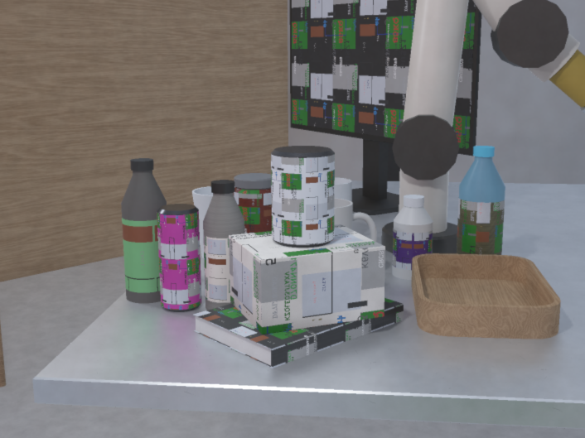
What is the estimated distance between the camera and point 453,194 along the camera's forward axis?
1756 mm

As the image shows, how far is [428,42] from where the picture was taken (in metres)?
1.178

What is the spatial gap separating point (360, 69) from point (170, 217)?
79.9 centimetres

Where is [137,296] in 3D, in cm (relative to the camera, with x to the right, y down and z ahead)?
(-20.7, 10.3, 101.7)

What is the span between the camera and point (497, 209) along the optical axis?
1.101 metres

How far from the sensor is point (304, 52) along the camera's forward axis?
178.7 cm

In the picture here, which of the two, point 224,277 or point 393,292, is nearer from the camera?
point 224,277

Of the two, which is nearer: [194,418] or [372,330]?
[372,330]

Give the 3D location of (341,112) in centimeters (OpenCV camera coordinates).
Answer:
(11.0, -23.9, 169.5)

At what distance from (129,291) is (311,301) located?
29.0 cm

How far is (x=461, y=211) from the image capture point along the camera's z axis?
1121 millimetres

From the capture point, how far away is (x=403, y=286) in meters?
1.080

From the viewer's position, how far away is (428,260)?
3.615 ft

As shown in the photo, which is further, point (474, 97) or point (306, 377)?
point (474, 97)

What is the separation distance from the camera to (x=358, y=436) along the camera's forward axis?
2.304m

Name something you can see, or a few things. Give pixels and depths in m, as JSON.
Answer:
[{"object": "can", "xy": [179, 257], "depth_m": 0.963}, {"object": "tray", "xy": [483, 288], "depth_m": 1.060}, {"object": "bottle", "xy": [142, 233], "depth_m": 0.997}]

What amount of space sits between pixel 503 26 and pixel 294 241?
0.521 m

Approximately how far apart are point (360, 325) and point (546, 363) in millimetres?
211
